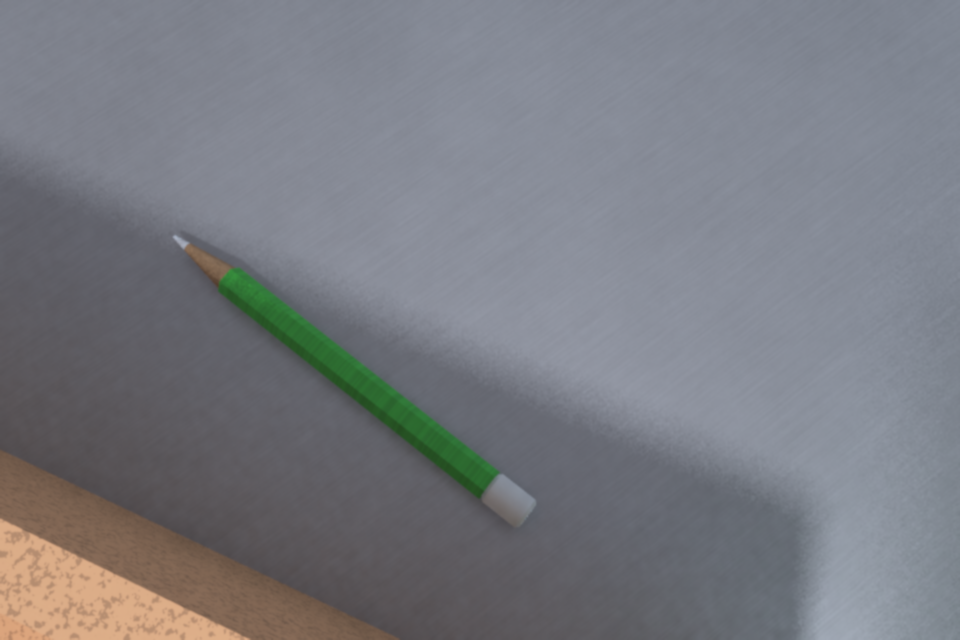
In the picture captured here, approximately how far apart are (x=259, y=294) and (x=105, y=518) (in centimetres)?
8.3

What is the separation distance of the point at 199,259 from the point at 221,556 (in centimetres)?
9.0

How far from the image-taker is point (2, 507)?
0.175 meters

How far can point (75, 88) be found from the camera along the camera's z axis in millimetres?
318

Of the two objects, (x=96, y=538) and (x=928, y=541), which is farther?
(x=928, y=541)

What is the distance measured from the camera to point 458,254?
0.985 ft

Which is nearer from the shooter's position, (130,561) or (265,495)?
(130,561)

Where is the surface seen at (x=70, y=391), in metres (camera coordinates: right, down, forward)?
(-0.125, 0.022, 0.290)

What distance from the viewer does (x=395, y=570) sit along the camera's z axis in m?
0.275

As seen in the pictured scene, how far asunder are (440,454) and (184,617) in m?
0.124

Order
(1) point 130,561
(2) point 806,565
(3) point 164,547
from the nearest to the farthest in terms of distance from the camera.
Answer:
(1) point 130,561, (3) point 164,547, (2) point 806,565

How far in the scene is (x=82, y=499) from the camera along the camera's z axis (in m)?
0.252

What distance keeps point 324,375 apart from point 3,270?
0.110 m

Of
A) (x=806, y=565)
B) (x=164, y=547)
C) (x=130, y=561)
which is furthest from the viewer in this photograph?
(x=806, y=565)

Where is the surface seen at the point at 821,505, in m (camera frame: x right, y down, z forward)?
(0.100, 0.054, 0.278)

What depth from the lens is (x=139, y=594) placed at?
0.158m

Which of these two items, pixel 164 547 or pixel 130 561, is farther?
pixel 164 547

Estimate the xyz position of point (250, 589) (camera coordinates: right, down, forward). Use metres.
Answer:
(-0.054, 0.064, 0.224)

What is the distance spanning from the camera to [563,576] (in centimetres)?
27.4

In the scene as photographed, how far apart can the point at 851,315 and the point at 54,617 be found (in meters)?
0.236

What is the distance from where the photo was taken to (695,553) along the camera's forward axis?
275mm

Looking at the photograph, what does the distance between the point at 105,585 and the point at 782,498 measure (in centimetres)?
19.4

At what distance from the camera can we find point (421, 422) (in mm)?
277
